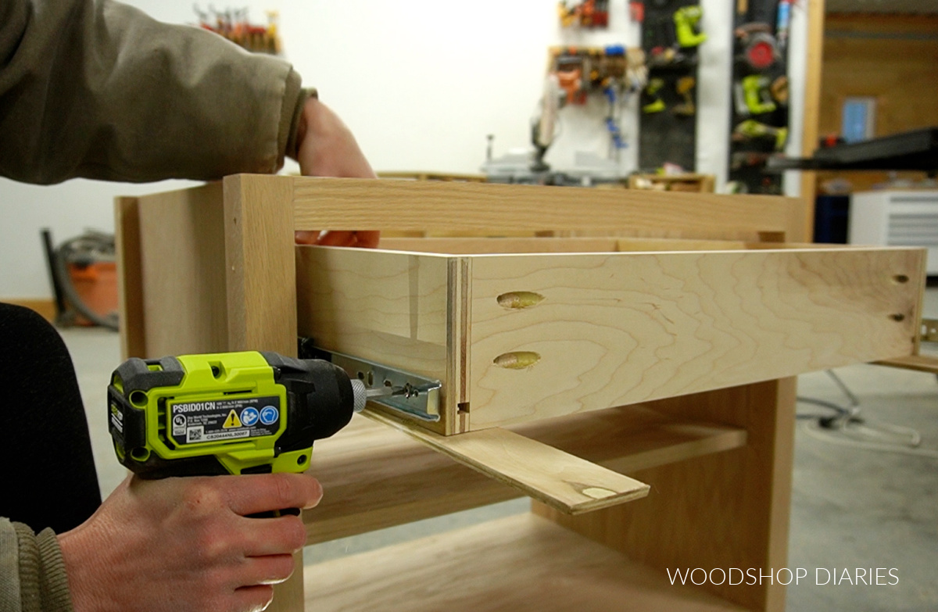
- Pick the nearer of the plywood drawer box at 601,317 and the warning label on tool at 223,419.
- the warning label on tool
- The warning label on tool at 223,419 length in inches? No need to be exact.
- 3 inches
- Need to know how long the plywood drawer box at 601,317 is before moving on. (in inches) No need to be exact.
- 18 inches
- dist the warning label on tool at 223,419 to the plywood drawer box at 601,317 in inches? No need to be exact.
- 11 inches
